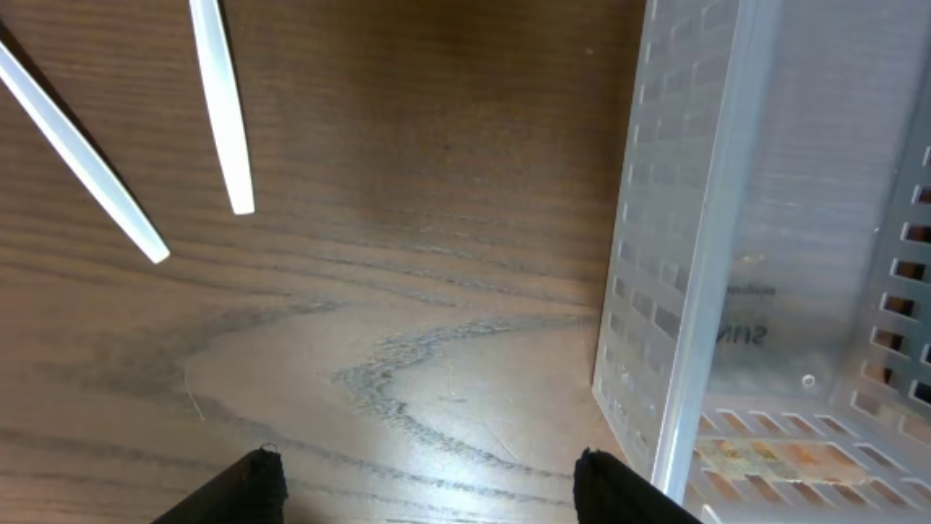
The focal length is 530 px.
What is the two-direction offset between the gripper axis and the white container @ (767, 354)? 14.2 centimetres right, 4.5 centimetres down
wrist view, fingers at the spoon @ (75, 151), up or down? up
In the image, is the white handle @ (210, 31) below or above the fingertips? above
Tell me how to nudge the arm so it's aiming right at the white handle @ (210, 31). 7.5 centimetres left, 7.4 centimetres up
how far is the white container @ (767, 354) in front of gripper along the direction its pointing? approximately 11.2 centimetres
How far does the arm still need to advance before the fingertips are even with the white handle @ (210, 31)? approximately 13.4 centimetres
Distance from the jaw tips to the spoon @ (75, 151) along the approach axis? approximately 12.5 centimetres
